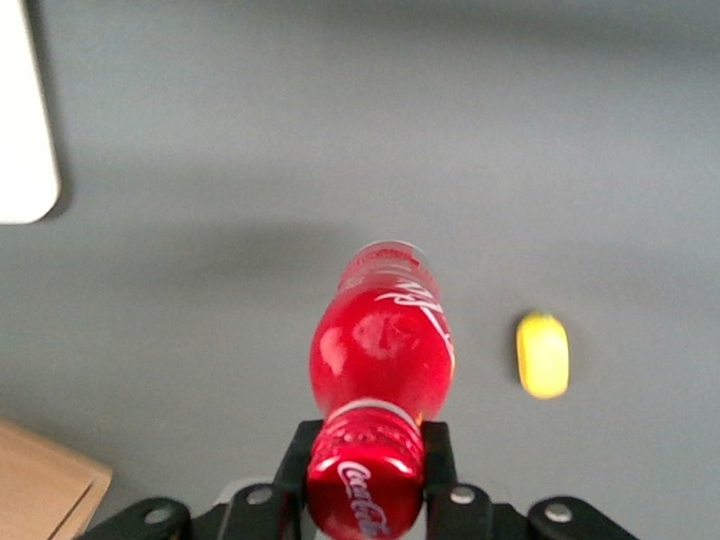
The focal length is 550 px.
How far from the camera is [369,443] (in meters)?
0.12

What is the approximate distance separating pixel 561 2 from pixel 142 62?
351mm

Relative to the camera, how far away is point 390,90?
18.52 inches

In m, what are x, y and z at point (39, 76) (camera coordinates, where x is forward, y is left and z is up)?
(0.480, 0.268, 0.163)

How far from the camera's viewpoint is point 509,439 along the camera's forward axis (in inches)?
23.20

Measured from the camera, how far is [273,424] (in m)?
0.59

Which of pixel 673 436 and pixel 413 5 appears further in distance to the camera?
pixel 673 436

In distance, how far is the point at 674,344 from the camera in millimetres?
543

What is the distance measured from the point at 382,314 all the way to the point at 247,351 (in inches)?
16.55

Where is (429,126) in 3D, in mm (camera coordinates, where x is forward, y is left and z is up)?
(479, -61, 125)

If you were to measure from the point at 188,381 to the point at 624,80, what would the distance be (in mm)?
504

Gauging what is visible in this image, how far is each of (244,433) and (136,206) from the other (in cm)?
25.8

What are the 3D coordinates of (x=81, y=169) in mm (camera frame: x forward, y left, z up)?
(506, 247, 89)

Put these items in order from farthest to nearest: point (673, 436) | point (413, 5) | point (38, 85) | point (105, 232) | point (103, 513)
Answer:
point (103, 513) > point (673, 436) > point (105, 232) > point (38, 85) > point (413, 5)

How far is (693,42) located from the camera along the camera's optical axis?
444 millimetres

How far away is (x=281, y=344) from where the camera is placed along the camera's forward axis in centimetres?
55.9

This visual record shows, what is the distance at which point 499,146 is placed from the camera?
482mm

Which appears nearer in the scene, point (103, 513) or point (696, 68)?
point (696, 68)

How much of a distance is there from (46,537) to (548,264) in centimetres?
52.9

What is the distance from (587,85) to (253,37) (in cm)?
28.6

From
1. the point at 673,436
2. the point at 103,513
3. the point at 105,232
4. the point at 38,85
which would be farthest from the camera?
the point at 103,513

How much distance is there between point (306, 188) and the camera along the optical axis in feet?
1.65
